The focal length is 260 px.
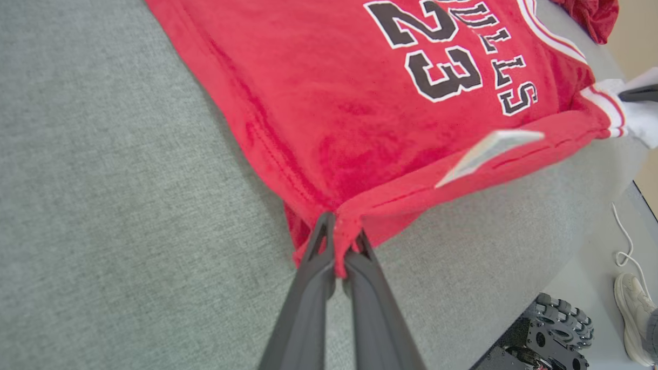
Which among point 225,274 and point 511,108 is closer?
point 225,274

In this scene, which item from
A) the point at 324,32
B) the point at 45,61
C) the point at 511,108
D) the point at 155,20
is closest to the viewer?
the point at 45,61

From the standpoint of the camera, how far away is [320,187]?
0.14 metres

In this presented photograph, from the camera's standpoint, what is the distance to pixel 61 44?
0.13 meters

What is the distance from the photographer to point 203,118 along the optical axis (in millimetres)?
139

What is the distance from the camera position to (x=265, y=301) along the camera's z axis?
123mm

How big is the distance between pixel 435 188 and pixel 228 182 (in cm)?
10.5

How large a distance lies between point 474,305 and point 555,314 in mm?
388

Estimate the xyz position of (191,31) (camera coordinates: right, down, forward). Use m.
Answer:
(-0.077, -0.087, 0.150)

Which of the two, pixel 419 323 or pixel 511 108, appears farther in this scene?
pixel 511 108

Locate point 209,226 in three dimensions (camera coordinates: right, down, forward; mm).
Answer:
(-56, 20, 124)

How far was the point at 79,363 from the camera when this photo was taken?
3.71 inches

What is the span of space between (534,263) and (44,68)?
34.5cm

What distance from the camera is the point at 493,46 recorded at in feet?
0.82

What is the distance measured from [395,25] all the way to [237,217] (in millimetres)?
192

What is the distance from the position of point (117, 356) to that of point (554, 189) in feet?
1.10

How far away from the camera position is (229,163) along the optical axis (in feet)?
0.45

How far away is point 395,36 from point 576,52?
10.23 inches

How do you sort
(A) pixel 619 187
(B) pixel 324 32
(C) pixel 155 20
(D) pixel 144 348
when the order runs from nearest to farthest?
(D) pixel 144 348 → (C) pixel 155 20 → (B) pixel 324 32 → (A) pixel 619 187

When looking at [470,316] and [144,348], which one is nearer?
[144,348]

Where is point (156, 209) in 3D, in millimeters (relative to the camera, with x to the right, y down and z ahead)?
(-78, 11, 119)

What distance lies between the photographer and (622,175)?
31.7 cm

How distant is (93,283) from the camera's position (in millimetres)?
103
